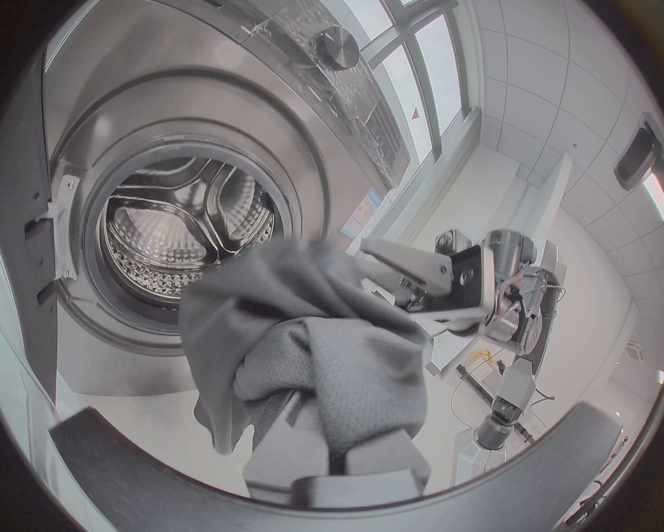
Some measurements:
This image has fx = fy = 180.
Nearer to camera: point (228, 113), or point (286, 232)? Answer: Point (228, 113)
Please tell me whether point (334, 135) or point (425, 179) is farther from the camera. Answer: Point (425, 179)
How far away does point (170, 263) sit from the point where this was shot, in centimetres? Roughly is fine. Write numbers in words. Answer: Forty-two centimetres
how far between point (228, 113) and point (425, 179)
[centimetres] Roughly is fine. Write numbers in words. Answer: Two hundred sixteen centimetres
From the camera's viewpoint, is point (450, 362) closer in than point (357, 116)? Answer yes or no. Answer: No
